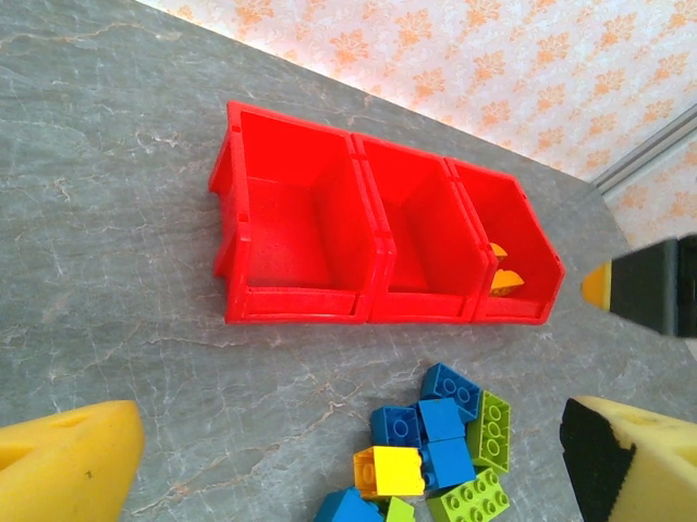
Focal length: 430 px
Query: If the gripper closed right now aiming at the lime-green brick seen at (490, 430), on which side of the gripper, from the camera's view, would the lime-green brick seen at (490, 430) be left behind, right or left?
Result: right
Query: To approach the lime-green brick seen at (490, 430), should a gripper at the image's centre head left or right in the picture?
Result: right
